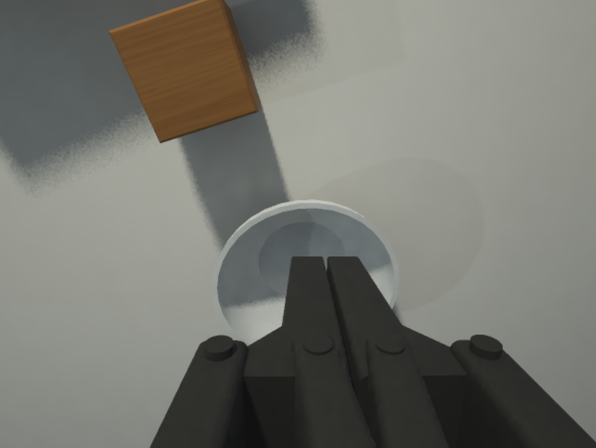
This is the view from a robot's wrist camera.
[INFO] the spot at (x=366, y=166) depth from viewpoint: 21.9 cm.
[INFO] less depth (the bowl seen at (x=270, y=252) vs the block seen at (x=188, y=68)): The block.
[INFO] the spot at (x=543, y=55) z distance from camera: 20.0 cm.
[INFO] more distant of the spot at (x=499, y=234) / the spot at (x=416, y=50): The spot at (x=499, y=234).
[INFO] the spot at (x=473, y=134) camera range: 21.6 cm.
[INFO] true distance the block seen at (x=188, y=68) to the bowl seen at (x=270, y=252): 12.1 cm.
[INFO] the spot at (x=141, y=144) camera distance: 20.5 cm.
